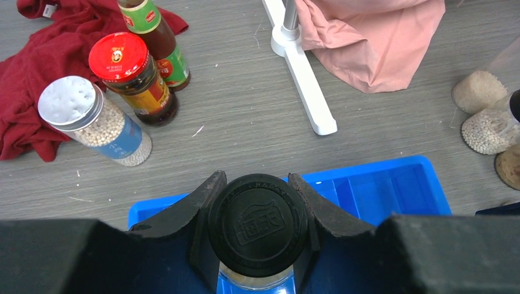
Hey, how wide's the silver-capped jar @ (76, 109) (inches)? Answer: 2.3 inches.
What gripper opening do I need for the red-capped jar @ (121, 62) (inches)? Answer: 2.3 inches.
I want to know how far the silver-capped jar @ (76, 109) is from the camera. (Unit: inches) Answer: 10.2 inches.
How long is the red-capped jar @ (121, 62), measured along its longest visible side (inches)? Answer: 5.4 inches.
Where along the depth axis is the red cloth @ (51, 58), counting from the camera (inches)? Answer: 14.9 inches.
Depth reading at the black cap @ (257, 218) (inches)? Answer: 3.5 inches.
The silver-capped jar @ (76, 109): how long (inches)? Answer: 6.0 inches.
